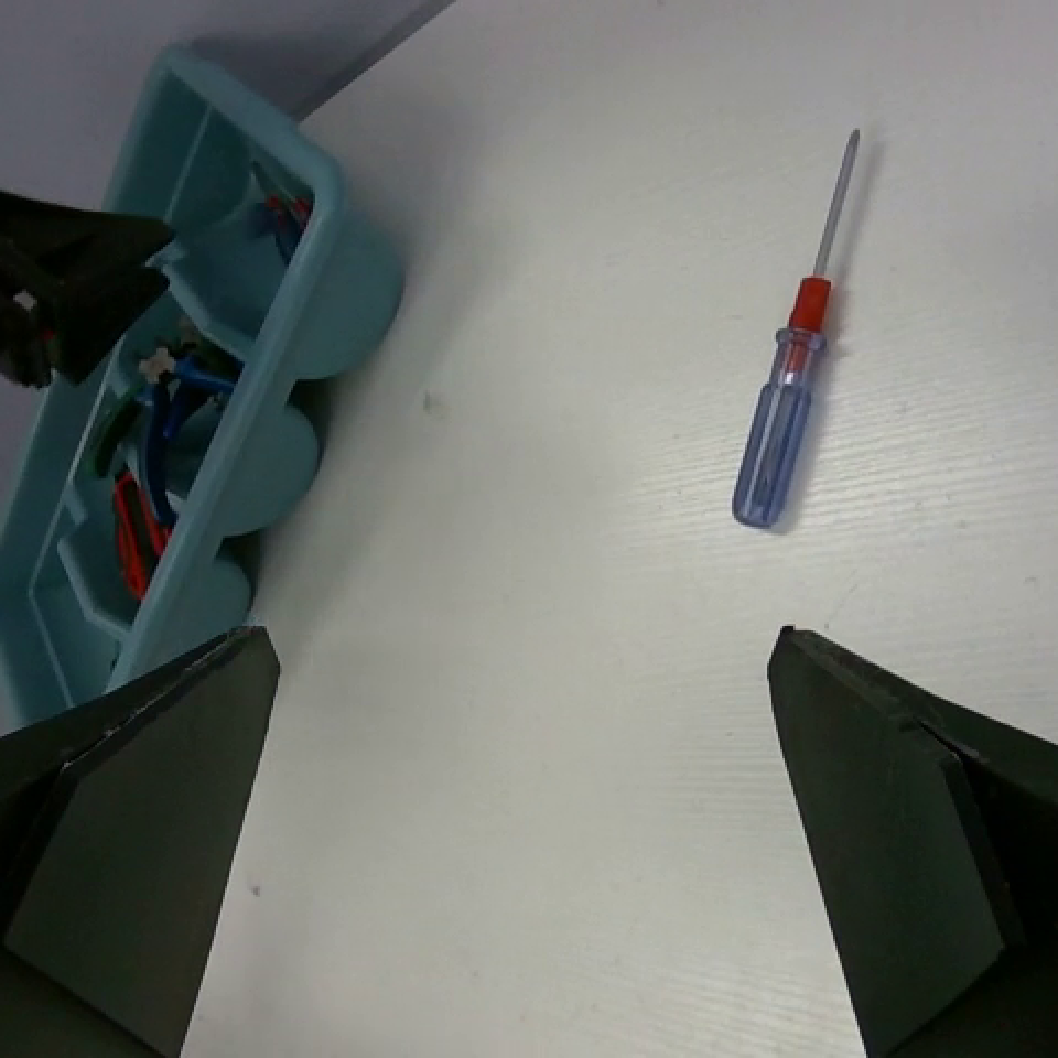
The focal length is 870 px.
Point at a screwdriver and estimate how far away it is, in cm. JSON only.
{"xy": [776, 430], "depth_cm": 34.9}
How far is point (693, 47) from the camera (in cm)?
41.2
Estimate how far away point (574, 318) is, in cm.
44.6
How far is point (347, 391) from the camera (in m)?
0.57
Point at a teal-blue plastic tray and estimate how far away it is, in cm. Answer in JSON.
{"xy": [71, 633], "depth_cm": 75.9}
